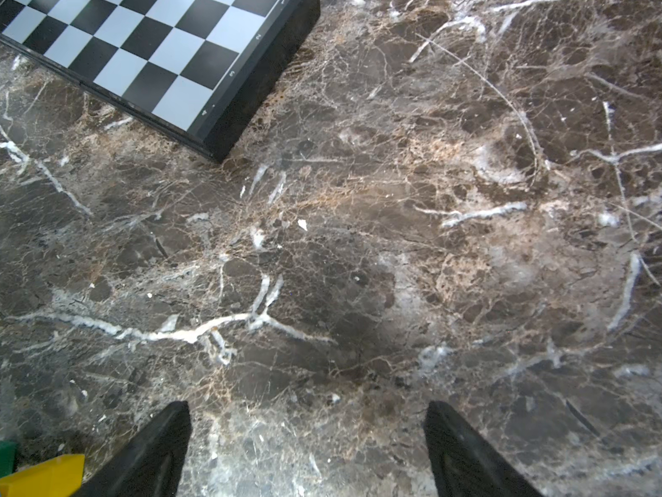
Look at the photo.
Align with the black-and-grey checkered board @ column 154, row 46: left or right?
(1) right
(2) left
(2) left
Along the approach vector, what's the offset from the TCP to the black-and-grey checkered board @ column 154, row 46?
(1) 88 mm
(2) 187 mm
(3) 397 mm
(2) 187 mm
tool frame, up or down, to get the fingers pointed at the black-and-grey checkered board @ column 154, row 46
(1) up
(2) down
(1) up
